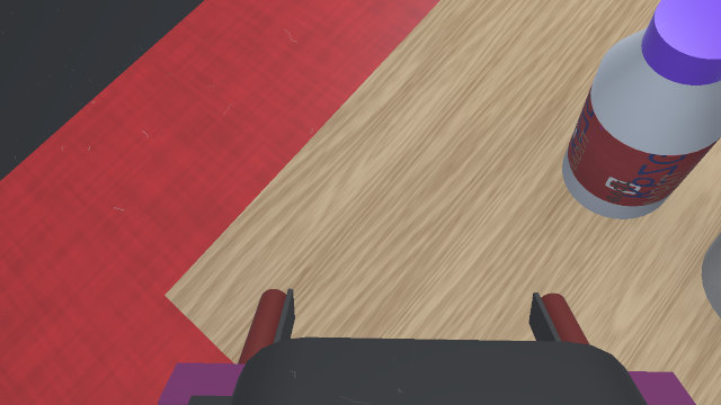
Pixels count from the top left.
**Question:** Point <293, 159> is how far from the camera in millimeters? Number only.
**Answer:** 289

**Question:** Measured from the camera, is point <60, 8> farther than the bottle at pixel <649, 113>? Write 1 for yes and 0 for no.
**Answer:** 1

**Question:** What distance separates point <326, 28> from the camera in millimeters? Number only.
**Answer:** 325

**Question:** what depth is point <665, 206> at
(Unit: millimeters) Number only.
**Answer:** 247

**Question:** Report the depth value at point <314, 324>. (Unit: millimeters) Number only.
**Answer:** 250

